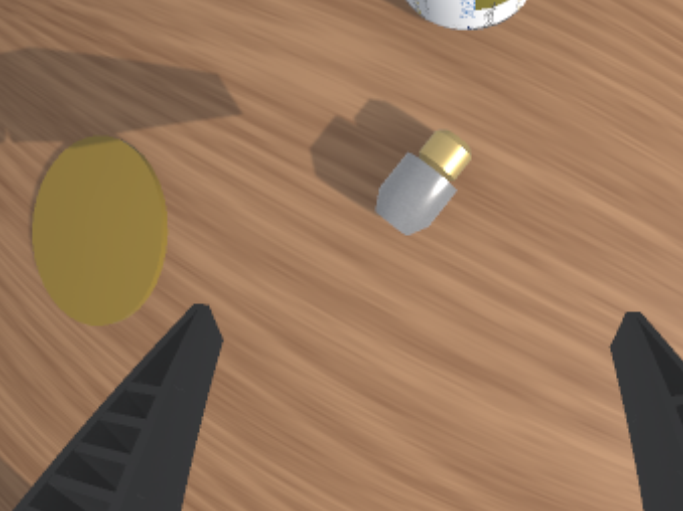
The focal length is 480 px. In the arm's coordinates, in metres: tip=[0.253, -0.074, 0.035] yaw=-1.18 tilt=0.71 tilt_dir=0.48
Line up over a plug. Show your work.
Plug: pixel (424, 184)
Going straight down, the gripper lands at: (435, 292)
Offset right in the image ≈ -0.003 m
Offset up in the image ≈ 0.036 m
Image right, in the arm's axes = (cos(yaw), sin(yaw)) = (cos(-1.18), sin(-1.18)) = (0.381, -0.925)
Image up, in the arm's axes = (-sin(yaw), cos(yaw)) = (0.925, 0.381)
Move = offset right * image right + offset up * image up = -0.003 * (0.381, -0.925) + 0.036 * (0.925, 0.381) = (0.032, 0.016) m
Target = tip + move = (0.253, -0.074) + (0.032, 0.016) = (0.285, -0.058) m
Distance to move = sqrt(0.032^2 + 0.016^2) = 0.036 m
Lined up already (within 0.02 m)? 0.036 >= 0.02, so no
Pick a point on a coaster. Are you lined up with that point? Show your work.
Coaster: pixel (99, 230)
Going straight down, the gripper lands at: (435, 292)
Offset right in the image ≈ -0.146 m
Offset up in the image ≈ 0.019 m
Image right, in the arm's axes = (cos(yaw), sin(yaw)) = (cos(-1.18), sin(-1.18)) = (0.381, -0.925)
Image up, in the arm's axes = (-sin(yaw), cos(yaw)) = (0.925, 0.381)
Move = offset right * image right + offset up * image up = -0.146 * (0.381, -0.925) + 0.019 * (0.925, 0.381) = (-0.038, 0.142) m
Target = tip + move = (0.253, -0.074) + (-0.038, 0.142) = (0.215, 0.068) m
Distance to move = sqrt((-0.038)^2 + 0.142^2) = 0.147 m
Lined up (within 0.02 m)? 0.147 >= 0.02, so no
